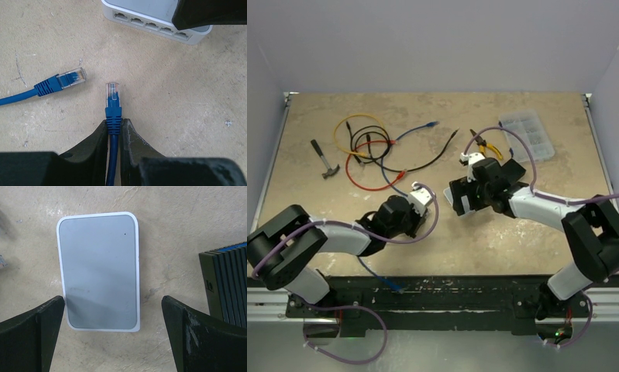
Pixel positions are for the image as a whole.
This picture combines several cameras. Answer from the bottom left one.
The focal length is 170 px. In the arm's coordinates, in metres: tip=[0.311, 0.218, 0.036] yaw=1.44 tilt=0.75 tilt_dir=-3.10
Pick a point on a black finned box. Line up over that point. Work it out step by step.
Black finned box: pixel (241, 279)
Spot straight below the gripper: (112, 310)
Error right in the picture ~ 0.099 m
Error up in the picture ~ 0.030 m
Picture right, in the arm's axes = (cos(yaw), sin(yaw)) = (cos(1.44), sin(1.44)) = (0.130, 0.991)
Picture up, in the arm's axes = (-sin(yaw), cos(yaw)) = (-0.991, 0.130)
Move = error right * picture right + error up * picture up = 0.099 * (0.130, 0.991) + 0.030 * (-0.991, 0.130) = (-0.017, 0.102) m
Goal = tip + move = (0.311, 0.218) + (-0.017, 0.102) = (0.294, 0.320) m
Distance to move = sqrt((-0.017)**2 + 0.102**2) = 0.103 m
Lined up before moving (within 0.02 m)? 0.103 >= 0.02, so no
